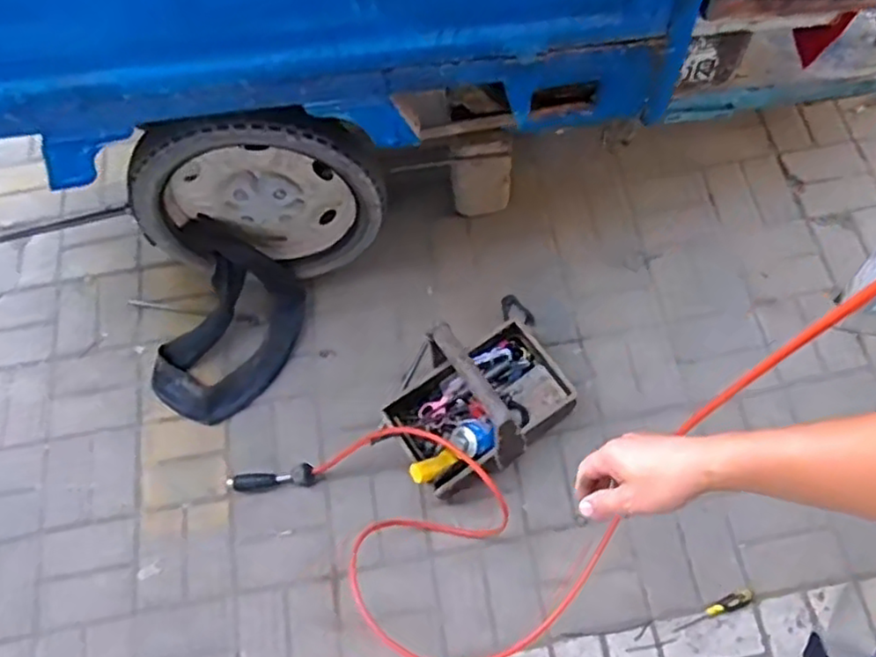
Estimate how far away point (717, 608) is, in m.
1.259
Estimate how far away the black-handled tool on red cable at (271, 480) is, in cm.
138.8
